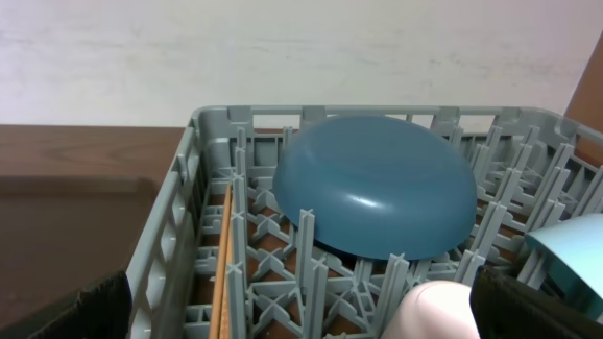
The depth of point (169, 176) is 27.5cm.
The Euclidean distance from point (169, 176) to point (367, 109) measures 27.9cm.
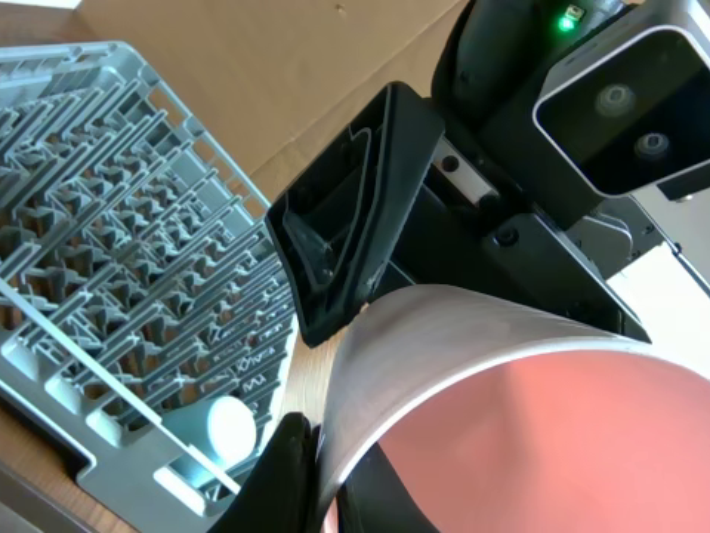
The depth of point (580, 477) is 11.9cm.
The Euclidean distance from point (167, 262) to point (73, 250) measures 13.9cm.
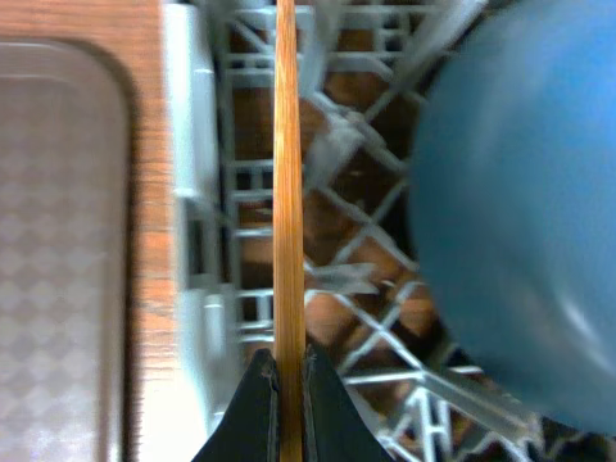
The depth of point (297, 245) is 9.3cm.
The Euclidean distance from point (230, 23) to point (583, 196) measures 18.8cm.
